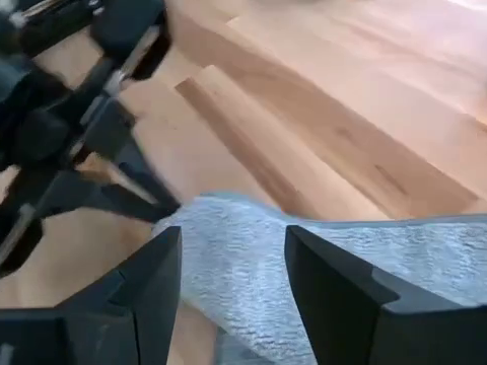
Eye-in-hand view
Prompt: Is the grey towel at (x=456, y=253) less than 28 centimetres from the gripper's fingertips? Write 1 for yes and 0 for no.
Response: 1

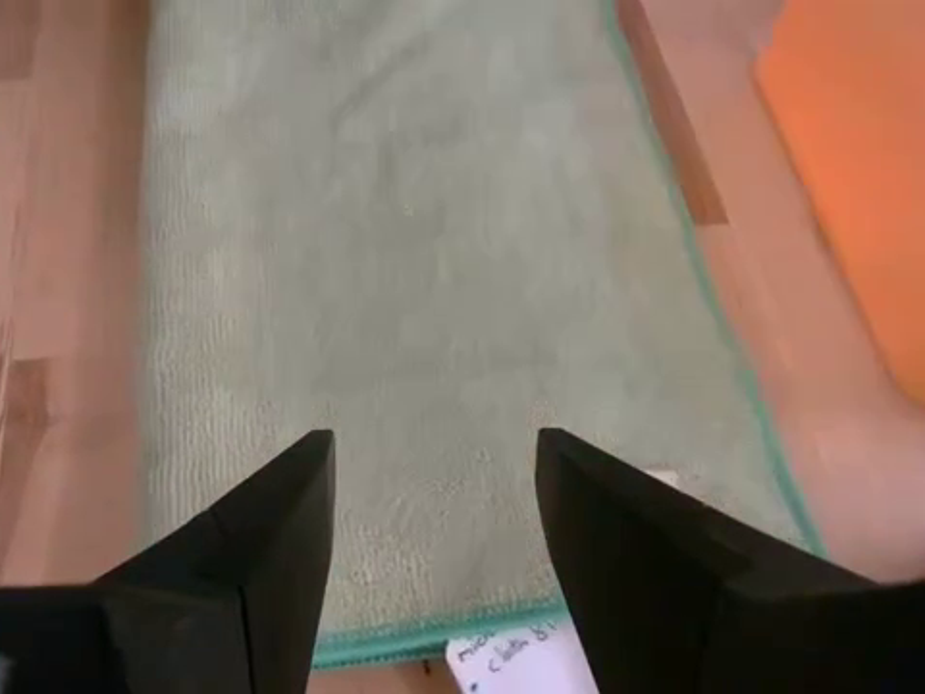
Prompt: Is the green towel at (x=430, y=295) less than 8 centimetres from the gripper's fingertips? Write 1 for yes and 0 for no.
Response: 0

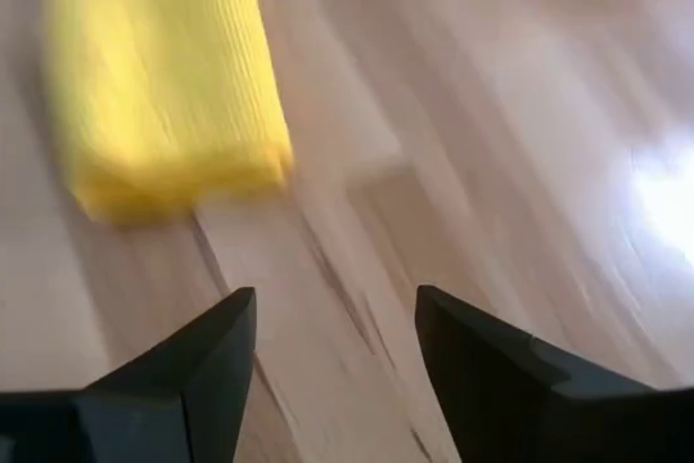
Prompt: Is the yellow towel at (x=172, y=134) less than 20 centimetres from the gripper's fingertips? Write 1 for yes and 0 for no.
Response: 1

